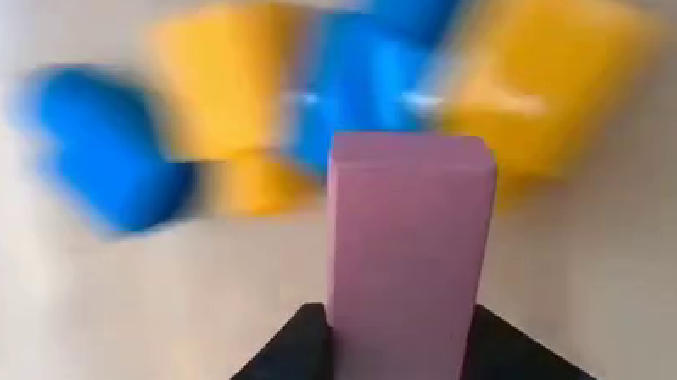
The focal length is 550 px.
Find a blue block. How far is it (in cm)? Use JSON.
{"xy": [87, 109], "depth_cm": 16.1}
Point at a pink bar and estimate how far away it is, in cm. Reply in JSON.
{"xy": [411, 178], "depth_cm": 7.8}
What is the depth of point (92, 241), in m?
0.215
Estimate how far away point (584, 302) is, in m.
0.154
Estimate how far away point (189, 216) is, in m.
0.194
